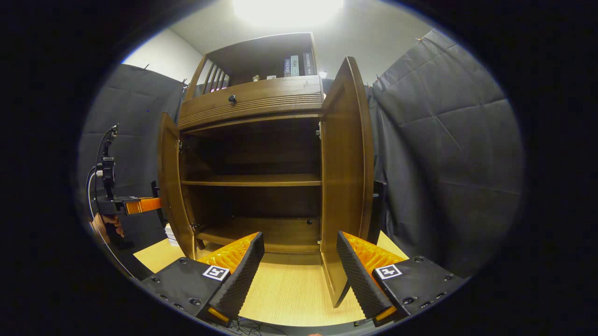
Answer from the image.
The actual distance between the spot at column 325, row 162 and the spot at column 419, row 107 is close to 74.7 centimetres.
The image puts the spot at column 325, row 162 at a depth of 38.6 centimetres.
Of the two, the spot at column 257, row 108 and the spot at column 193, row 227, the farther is the spot at column 193, row 227.
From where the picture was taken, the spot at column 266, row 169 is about 73.7 centimetres away.
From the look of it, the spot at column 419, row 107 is 57.4 centimetres from the camera.
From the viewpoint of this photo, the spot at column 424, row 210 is 61.4 centimetres away.
